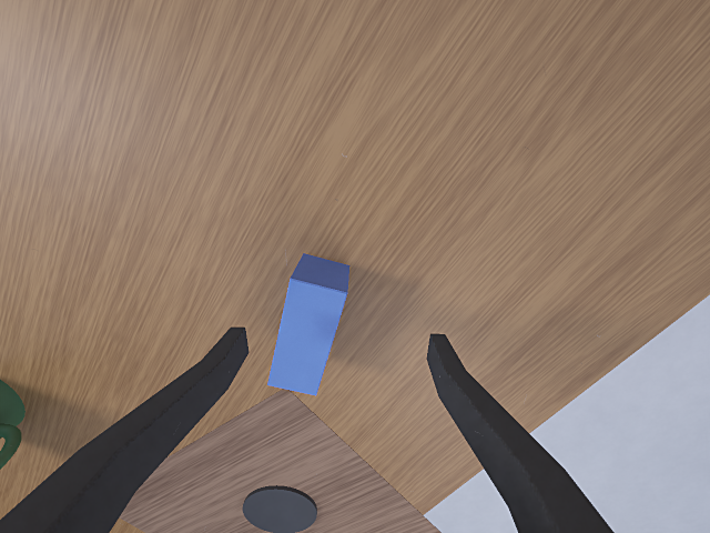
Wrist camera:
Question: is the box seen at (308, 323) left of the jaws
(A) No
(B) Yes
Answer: (B) Yes

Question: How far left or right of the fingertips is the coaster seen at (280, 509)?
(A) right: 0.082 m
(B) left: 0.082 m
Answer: (B) left: 0.082 m

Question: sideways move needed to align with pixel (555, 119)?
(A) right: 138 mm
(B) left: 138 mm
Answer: (A) right: 138 mm

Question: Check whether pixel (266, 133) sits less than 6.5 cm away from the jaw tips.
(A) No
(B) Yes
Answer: (A) No

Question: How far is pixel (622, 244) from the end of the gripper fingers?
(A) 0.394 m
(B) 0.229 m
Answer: (B) 0.229 m

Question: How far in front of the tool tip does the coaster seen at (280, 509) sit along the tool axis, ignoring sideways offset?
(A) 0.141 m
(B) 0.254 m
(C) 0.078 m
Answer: (C) 0.078 m

